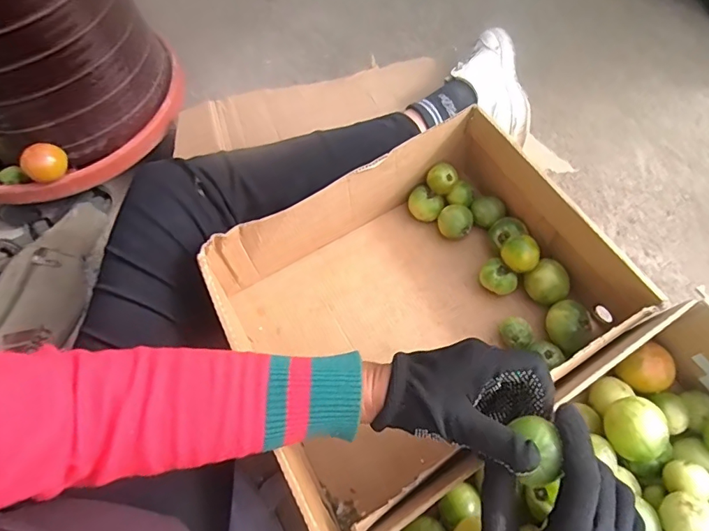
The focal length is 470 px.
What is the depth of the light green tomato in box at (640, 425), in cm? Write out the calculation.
Endpoints: (636, 395), (636, 463)
True size ≈ 5.5 cm
Apparent size = 463 - 395 = 68 px
Depth = focal length * true size / apparent size = 470 * 5.5 / 68 = 38.0 cm
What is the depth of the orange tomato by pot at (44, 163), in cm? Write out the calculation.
Endpoints: (19, 163), (68, 163)
True size ≈ 6.1 cm
Apparent size = 68 - 19 = 49 px
Depth = focal length * true size / apparent size = 470 * 6.1 / 49 = 58.5 cm
